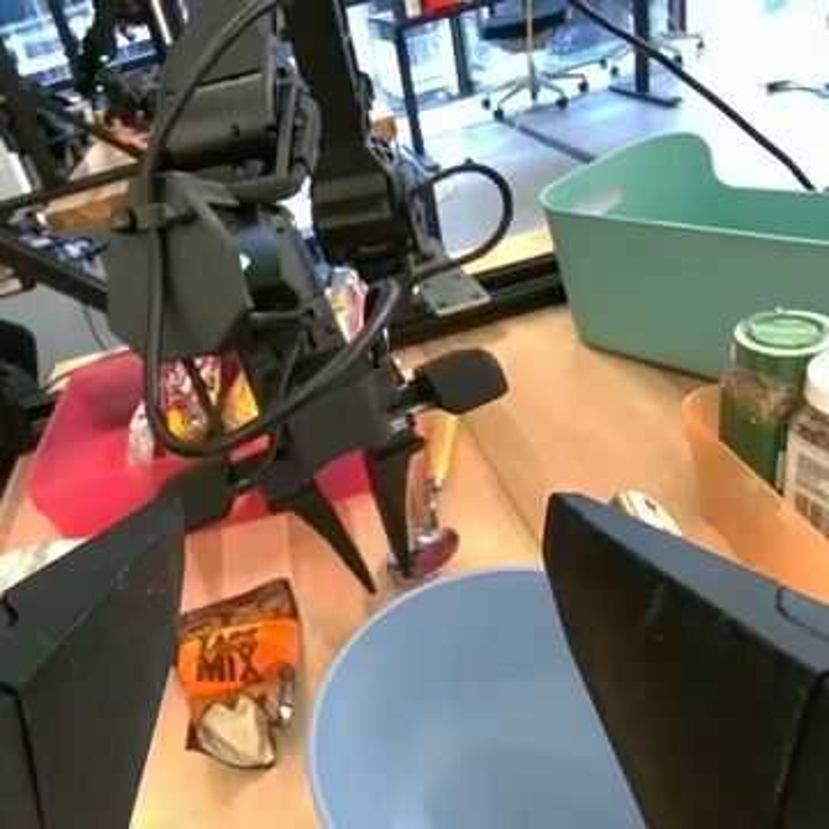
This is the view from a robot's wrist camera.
(1) how far till the fingertips are even with the packet at <238, 632>
Solution: 21.9 centimetres
(2) Check the distance from my fingertips to the teal bin at <689, 252>.
Solution: 44.1 centimetres
(3) Tell me the sideways distance I'd have to cover to line up with the packet at <238, 632>.
Solution: 4.7 centimetres to the left
